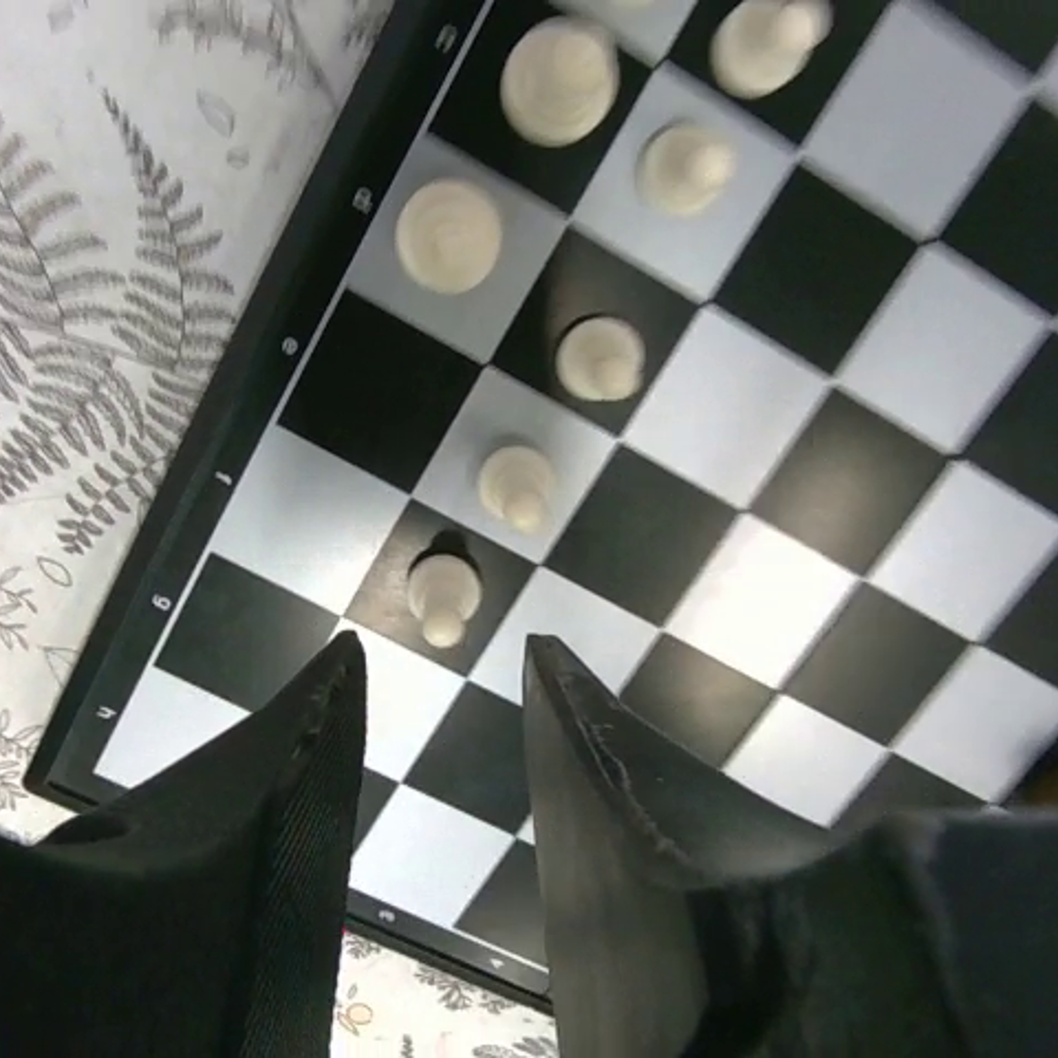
The breadth of the white pawn near (686,164) is about 17 millimetres.
